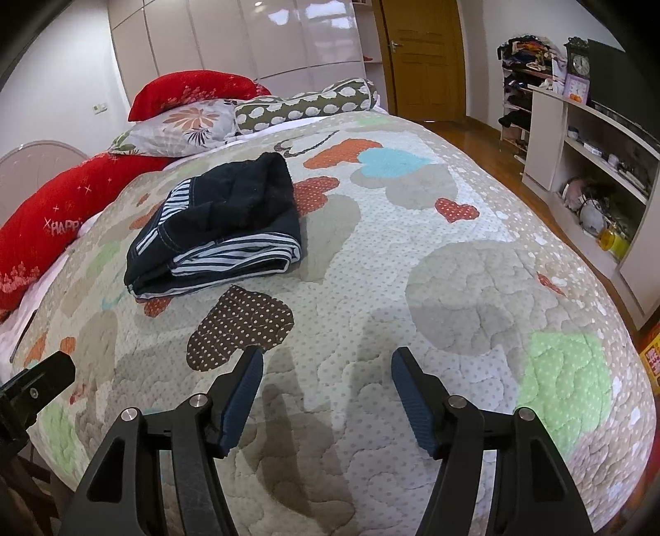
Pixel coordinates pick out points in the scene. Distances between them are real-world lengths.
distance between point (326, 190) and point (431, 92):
283.0 cm
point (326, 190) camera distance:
26.0 cm
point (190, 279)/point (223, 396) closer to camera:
point (223, 396)
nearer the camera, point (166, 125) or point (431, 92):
point (166, 125)
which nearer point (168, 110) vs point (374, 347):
point (374, 347)
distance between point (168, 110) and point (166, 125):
14.6 cm
